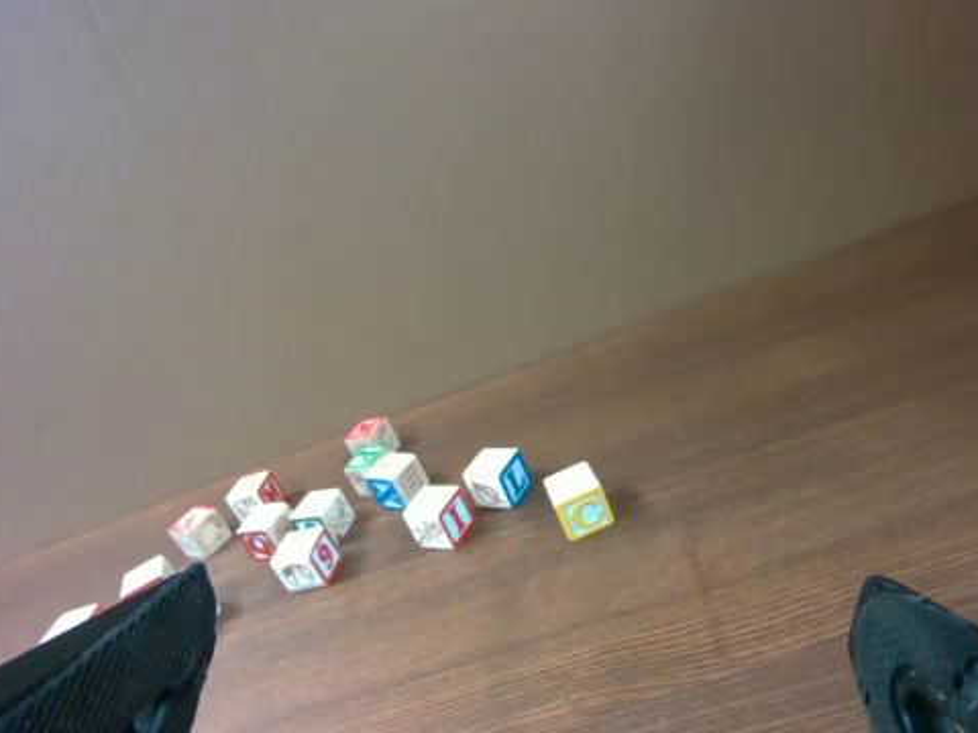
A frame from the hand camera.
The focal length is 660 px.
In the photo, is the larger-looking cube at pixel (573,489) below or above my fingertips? The larger-looking cube at pixel (573,489) appears above the fingertips in the photo.
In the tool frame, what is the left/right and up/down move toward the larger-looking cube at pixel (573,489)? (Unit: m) To center the larger-looking cube at pixel (573,489) on the tool axis, the gripper moves 0.021 meters right and 0.156 meters down.
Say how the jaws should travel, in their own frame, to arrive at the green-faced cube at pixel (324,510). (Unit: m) The TCP reaches the green-faced cube at pixel (324,510) after a tool-frame translation of 0.153 meters left, 0.222 meters down and 0.317 meters forward.
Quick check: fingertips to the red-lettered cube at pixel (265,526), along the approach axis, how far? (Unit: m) The remaining forward travel before the fingers are even with the red-lettered cube at pixel (265,526) is 0.320 meters.
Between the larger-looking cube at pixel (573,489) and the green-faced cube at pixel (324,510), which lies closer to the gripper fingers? Given the larger-looking cube at pixel (573,489) and the green-faced cube at pixel (324,510), the closer one to the gripper is the larger-looking cube.
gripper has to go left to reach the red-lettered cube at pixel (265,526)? yes
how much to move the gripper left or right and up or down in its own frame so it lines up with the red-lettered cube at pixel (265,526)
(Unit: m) The sideways and vertical offset from the gripper's axis to the red-lettered cube at pixel (265,526) is 0.200 meters left and 0.239 meters down.
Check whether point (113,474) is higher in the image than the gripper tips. Yes.
